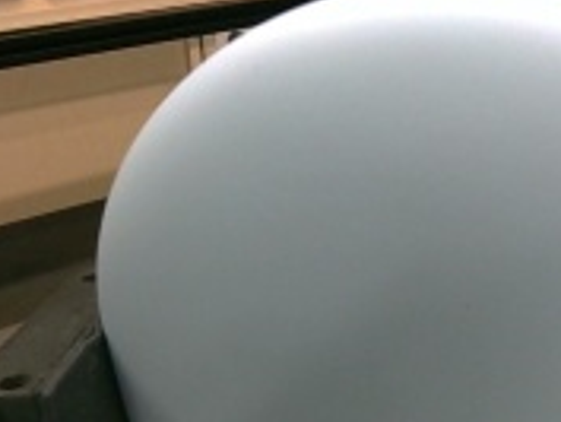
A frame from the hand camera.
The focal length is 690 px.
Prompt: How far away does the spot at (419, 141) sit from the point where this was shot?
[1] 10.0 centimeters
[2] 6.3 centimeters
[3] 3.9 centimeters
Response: 2

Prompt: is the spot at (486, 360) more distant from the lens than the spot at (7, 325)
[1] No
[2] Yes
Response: 1

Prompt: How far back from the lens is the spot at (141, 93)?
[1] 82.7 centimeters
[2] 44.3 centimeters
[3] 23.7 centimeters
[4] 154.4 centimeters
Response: 4

